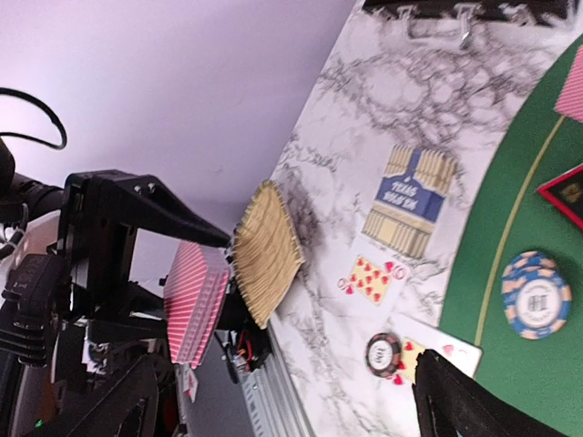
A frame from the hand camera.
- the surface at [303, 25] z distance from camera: 19.2 inches.
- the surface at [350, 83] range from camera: 16.4 inches.
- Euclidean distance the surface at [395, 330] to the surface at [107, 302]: 9.1 inches.
